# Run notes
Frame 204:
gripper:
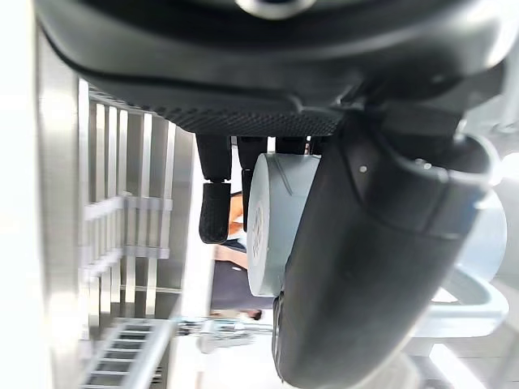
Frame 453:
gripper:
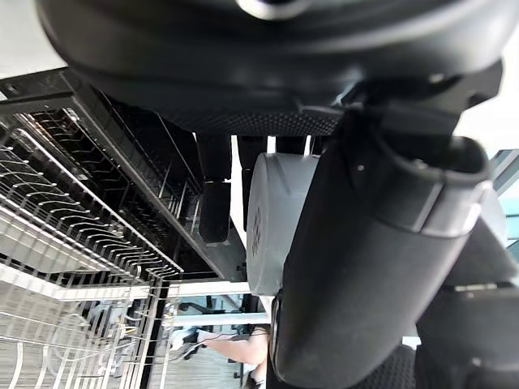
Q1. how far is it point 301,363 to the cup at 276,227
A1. Close to 0.044 m.

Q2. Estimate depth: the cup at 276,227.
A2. Its depth is about 0.091 m.

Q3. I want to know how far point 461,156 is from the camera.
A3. It's 0.044 m away.

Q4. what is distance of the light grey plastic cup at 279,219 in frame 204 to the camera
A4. Estimated at 0.087 m.

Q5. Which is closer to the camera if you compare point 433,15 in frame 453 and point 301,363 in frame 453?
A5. Looks like point 433,15 in frame 453.

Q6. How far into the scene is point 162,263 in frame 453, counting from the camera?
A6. Close to 0.575 m.

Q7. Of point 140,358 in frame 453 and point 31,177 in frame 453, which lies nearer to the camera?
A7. The nearer one is point 31,177 in frame 453.

